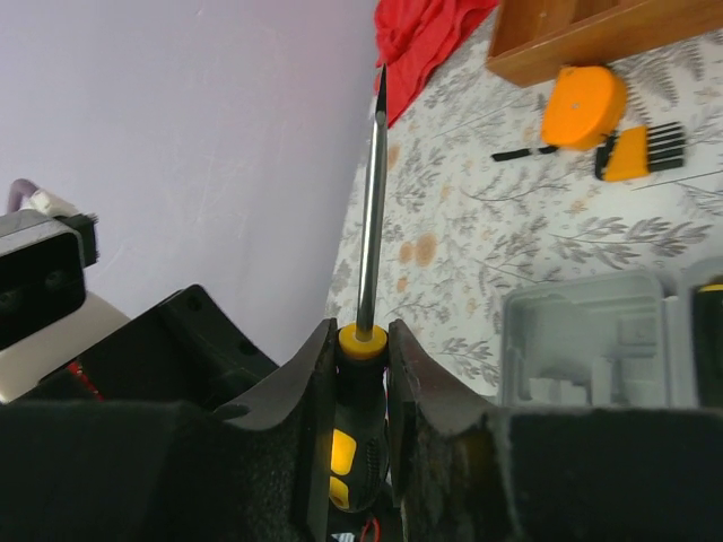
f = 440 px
I want to know how far point column 35, row 391 is from the camera. (in cm)
=> 14.9cm
Estimate how far point column 477, row 332 lies from point column 542, row 185 in the physical scene. (in cm)
=> 13.7cm
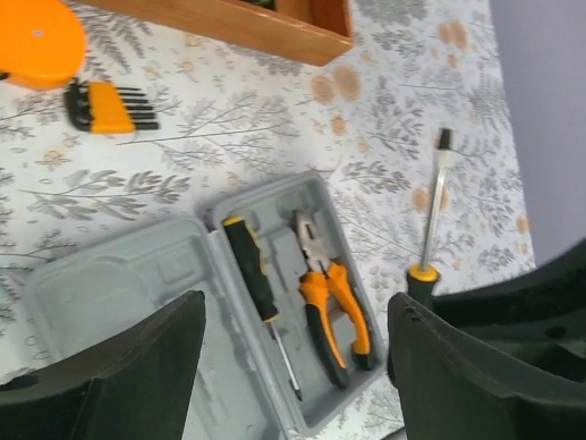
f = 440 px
I want to know how far point column 59, row 372 is from the camera. (in cm)
=> 8.1cm
Estimate how far point column 561, row 3 lies from point column 59, row 372 in the physical scene. (in cm)
=> 83.4cm
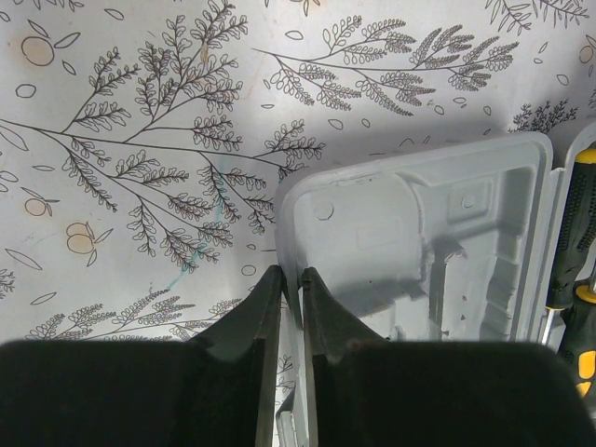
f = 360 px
I want to know how far point column 229, row 166 is from the camera. (in cm)
=> 14.5cm
Estimate how far point column 174, row 421 lies from point column 531, row 105 in the physical scene. (in cm)
=> 19.3cm
